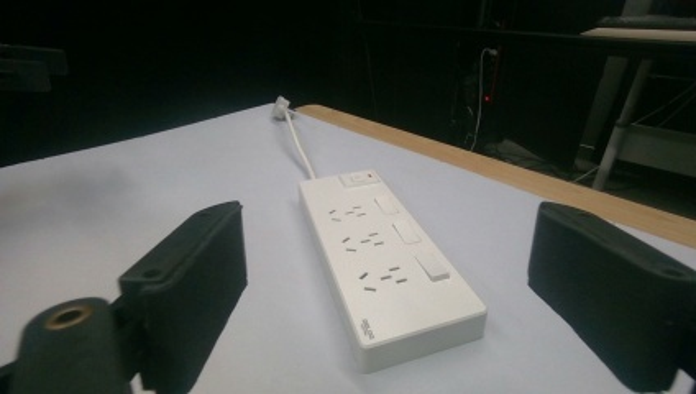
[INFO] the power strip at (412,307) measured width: 3.4 in
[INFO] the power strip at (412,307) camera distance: 8.9 in
